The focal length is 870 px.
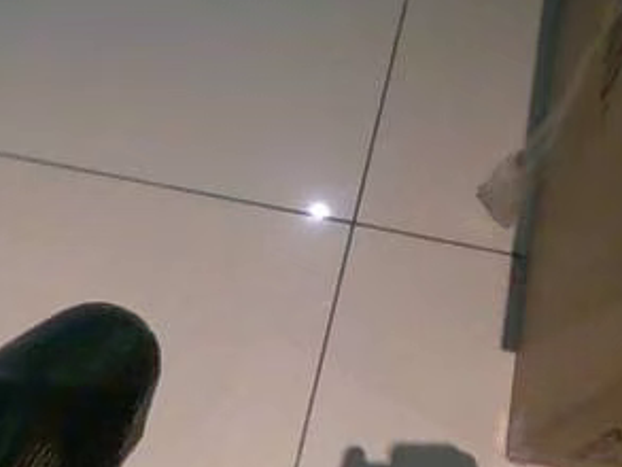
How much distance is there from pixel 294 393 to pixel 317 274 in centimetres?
11.2

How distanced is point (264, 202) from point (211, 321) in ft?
0.409

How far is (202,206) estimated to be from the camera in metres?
0.817

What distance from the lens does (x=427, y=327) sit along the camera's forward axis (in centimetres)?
76.3

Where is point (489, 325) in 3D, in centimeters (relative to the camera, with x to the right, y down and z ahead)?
(16.0, 8.4, 76.1)

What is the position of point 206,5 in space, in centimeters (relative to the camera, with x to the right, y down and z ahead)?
(-10.7, -23.4, 90.1)

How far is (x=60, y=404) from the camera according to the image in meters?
0.078

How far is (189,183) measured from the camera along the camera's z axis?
2.710 ft

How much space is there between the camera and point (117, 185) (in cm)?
82.8

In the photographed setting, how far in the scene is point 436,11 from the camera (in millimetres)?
885

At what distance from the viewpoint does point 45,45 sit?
0.890m

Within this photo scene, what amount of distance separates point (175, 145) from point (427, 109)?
248 mm

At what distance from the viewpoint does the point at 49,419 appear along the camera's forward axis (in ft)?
0.246

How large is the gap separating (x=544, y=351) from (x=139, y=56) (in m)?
0.502

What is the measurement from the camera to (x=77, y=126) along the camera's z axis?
85.4cm

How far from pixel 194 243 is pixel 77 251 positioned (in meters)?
0.109

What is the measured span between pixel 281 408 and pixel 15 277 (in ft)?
0.911

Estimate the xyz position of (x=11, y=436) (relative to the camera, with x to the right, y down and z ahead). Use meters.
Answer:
(-0.025, 0.017, 0.070)
